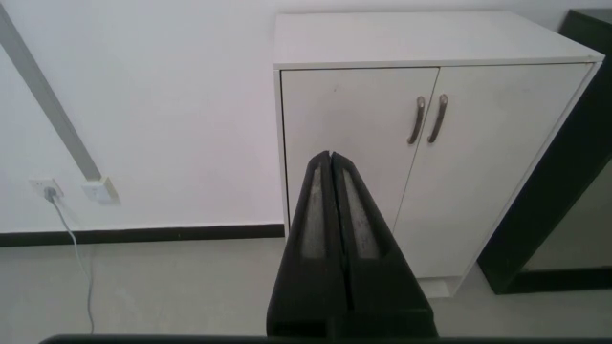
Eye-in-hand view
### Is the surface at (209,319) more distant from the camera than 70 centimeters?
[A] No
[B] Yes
[B] Yes

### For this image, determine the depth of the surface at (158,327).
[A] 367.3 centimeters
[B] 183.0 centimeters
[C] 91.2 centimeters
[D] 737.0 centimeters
[C] 91.2 centimeters

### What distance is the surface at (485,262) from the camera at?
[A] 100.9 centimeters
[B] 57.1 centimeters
[A] 100.9 centimeters

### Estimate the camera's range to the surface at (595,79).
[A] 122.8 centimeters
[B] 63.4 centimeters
[B] 63.4 centimeters

